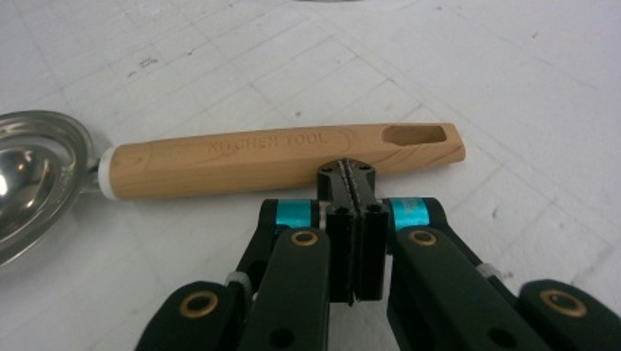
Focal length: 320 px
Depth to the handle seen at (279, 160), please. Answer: 0.105 m.
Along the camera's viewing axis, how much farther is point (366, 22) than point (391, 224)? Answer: 0.082 m.
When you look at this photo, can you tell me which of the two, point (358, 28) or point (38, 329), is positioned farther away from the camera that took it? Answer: Point (358, 28).
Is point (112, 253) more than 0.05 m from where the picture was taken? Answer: Yes.
